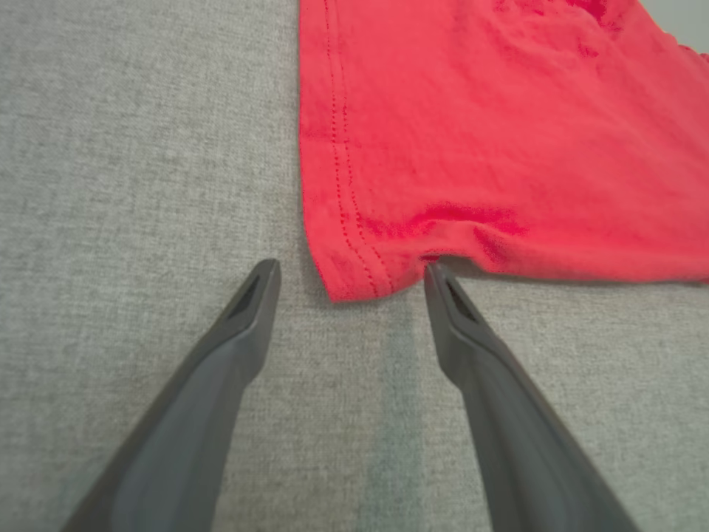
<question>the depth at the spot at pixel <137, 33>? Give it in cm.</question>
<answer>12 centimeters</answer>
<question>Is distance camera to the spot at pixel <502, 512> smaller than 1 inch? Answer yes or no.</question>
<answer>No</answer>
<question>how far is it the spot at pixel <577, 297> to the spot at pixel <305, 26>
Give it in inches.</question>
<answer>6 inches</answer>
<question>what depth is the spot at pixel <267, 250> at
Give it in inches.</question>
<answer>4 inches</answer>
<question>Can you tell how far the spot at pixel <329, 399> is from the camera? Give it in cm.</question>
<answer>10 centimeters</answer>
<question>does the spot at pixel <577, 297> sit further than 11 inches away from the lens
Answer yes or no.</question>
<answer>No</answer>
